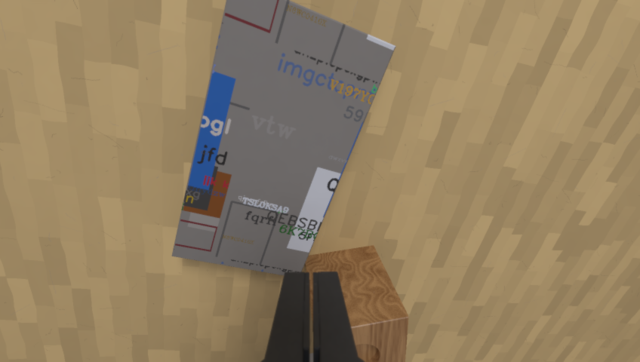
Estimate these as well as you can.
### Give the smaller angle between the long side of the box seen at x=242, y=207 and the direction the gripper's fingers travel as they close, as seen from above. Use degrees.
Roughly 70 degrees

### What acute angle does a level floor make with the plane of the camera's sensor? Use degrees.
Roughly 27 degrees

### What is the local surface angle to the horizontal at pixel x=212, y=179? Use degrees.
Roughly 0 degrees

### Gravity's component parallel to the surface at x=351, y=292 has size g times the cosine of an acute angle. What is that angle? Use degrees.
Roughly 0 degrees

